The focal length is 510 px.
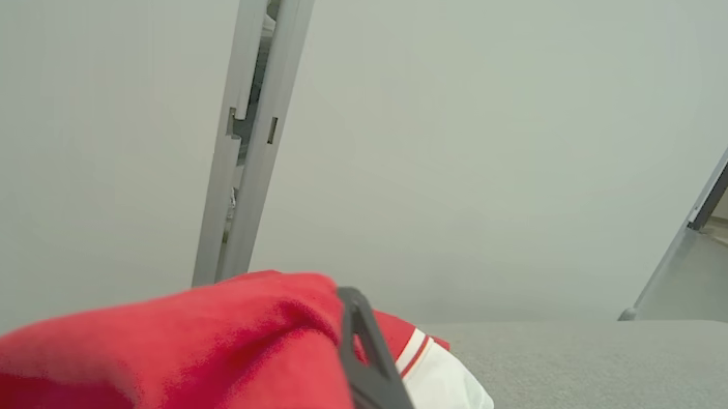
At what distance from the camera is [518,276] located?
0.986 meters

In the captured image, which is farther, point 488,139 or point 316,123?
point 488,139

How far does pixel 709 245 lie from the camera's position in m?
3.316

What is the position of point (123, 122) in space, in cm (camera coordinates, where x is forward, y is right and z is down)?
(57.4, -27.8, -9.5)

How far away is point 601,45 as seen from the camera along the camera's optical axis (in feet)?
2.756

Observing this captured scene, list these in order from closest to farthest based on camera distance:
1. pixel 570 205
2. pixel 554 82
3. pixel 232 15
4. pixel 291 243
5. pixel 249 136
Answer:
pixel 232 15 < pixel 249 136 < pixel 291 243 < pixel 554 82 < pixel 570 205

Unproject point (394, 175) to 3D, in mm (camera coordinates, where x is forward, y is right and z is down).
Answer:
(770, 43, -41)

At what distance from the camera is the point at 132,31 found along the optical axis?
0.545m

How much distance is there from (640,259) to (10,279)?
117.0 centimetres

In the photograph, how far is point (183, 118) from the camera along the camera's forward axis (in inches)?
23.77

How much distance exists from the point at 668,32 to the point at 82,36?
0.871 metres

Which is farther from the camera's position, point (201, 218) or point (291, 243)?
point (291, 243)

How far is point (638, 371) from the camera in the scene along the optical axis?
587mm

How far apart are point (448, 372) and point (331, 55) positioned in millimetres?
438

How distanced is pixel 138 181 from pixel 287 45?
247 mm

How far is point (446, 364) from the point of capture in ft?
1.190

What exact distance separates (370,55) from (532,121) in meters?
0.312

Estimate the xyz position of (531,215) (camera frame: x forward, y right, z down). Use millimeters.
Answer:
(934, 295, 23)

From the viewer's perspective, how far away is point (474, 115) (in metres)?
0.789

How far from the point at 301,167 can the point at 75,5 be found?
0.321 m

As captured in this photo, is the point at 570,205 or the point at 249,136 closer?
the point at 249,136

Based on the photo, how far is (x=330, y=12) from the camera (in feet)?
2.088

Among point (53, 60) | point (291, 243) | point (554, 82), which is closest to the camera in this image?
point (53, 60)
